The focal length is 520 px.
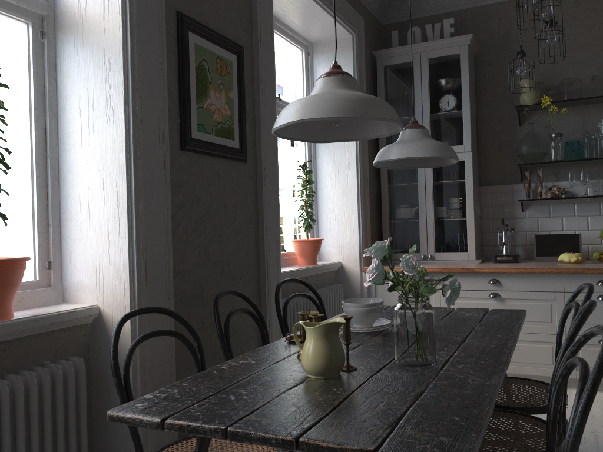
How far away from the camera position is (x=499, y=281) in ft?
12.5

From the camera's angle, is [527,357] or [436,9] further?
[436,9]

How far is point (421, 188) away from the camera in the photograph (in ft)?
14.8

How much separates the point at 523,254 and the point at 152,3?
11.8 ft

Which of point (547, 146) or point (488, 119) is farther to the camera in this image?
point (488, 119)

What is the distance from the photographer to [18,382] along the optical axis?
1.70m

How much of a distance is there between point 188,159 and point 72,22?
707 millimetres

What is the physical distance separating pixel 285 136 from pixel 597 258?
332 centimetres

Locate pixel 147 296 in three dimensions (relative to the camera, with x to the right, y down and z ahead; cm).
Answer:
(-69, 27, 204)

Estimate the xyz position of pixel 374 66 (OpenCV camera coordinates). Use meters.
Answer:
(0.47, -1.47, 4.82)

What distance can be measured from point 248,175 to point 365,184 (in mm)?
1789

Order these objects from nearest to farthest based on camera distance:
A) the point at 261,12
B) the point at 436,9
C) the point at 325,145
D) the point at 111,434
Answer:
the point at 111,434
the point at 261,12
the point at 325,145
the point at 436,9

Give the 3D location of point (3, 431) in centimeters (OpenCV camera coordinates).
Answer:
(-101, 65, 165)

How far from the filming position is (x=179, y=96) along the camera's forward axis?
90.2 inches

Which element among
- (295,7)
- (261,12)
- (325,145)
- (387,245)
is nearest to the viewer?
(387,245)

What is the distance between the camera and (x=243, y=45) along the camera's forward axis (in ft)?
9.14

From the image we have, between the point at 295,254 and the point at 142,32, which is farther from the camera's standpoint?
the point at 295,254

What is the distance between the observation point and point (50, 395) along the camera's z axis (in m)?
1.84

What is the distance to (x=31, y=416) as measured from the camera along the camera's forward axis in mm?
1737

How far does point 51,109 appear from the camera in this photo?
213 centimetres

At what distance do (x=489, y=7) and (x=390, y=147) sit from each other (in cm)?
316

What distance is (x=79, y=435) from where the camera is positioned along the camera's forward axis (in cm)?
193

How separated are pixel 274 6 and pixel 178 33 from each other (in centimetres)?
159
